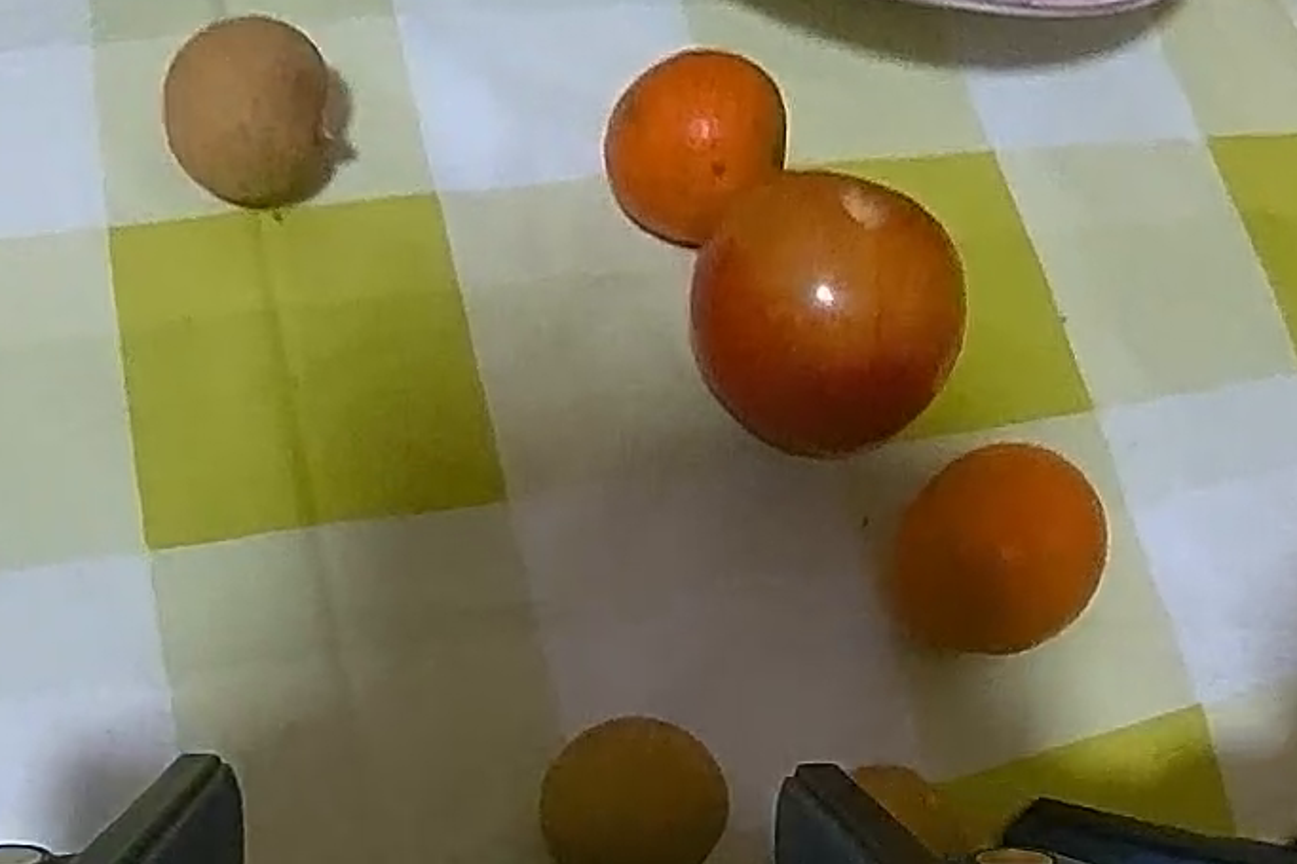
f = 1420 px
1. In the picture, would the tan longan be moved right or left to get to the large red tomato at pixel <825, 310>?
right
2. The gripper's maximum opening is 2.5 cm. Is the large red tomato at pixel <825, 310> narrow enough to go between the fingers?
no
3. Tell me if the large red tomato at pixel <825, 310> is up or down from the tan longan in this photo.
down
